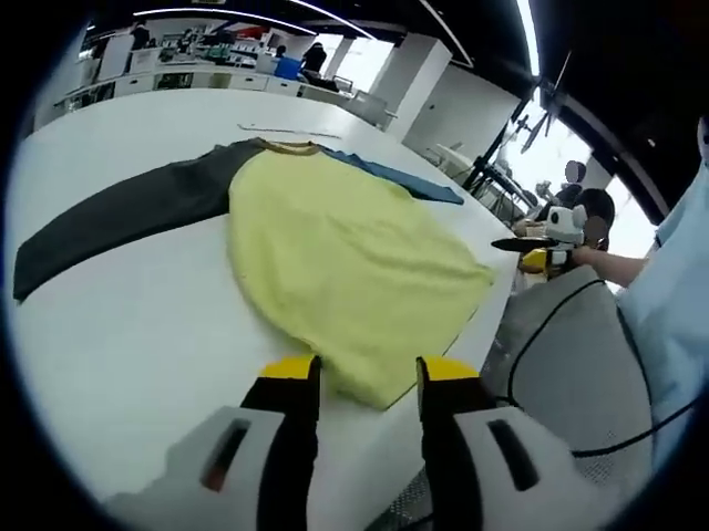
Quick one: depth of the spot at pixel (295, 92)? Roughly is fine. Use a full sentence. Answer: From where the picture was taken, the spot at pixel (295, 92) is about 187cm away.
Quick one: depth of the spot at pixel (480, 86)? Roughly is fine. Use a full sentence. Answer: From where the picture was taken, the spot at pixel (480, 86) is about 341cm away.
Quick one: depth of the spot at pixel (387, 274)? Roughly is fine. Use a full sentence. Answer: From where the picture was taken, the spot at pixel (387, 274) is about 25cm away.
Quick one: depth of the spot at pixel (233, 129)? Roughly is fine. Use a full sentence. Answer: From where the picture was taken, the spot at pixel (233, 129) is about 36cm away.
